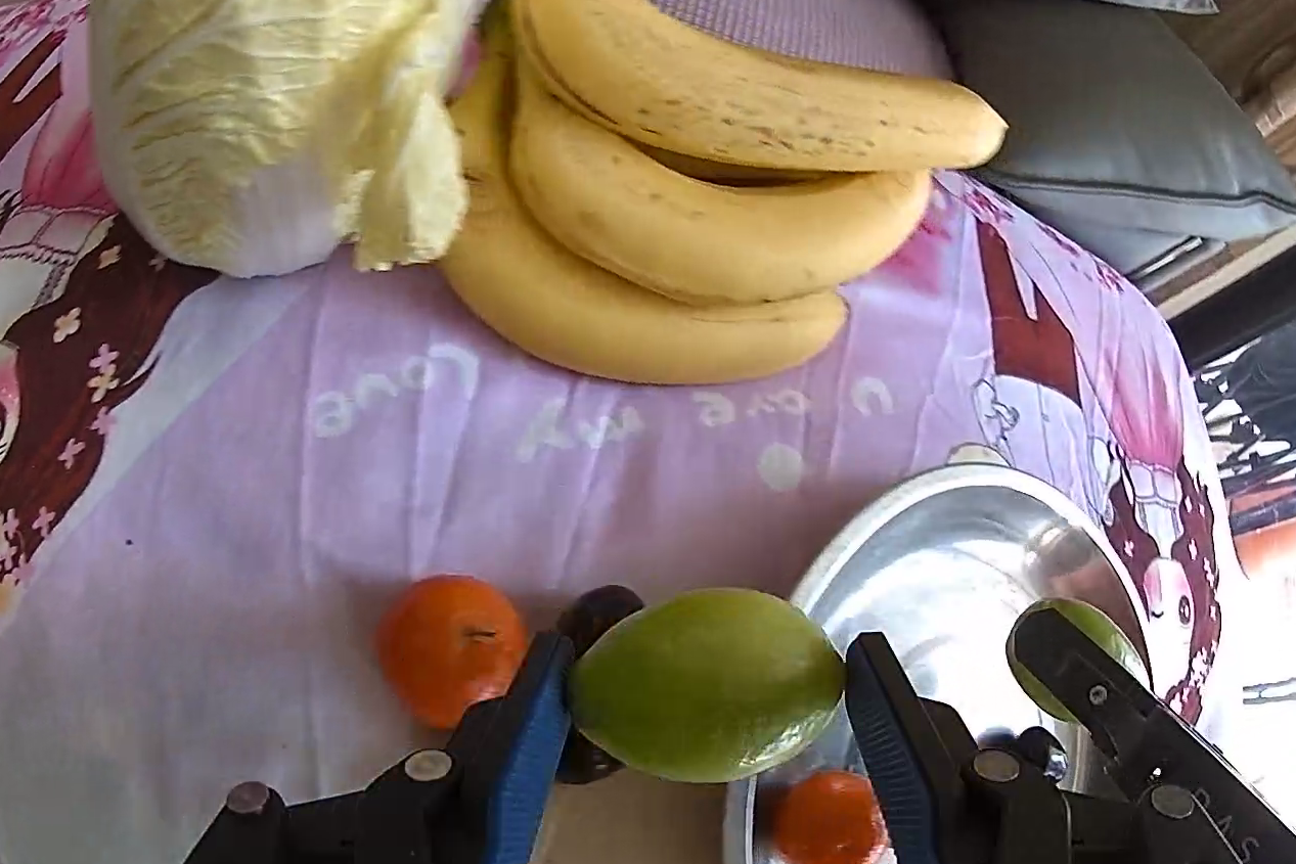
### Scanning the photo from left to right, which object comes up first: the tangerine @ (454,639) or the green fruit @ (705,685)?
the tangerine

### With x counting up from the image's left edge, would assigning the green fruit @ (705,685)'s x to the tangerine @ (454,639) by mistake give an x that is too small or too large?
too large

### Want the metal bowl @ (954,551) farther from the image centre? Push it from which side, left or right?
left

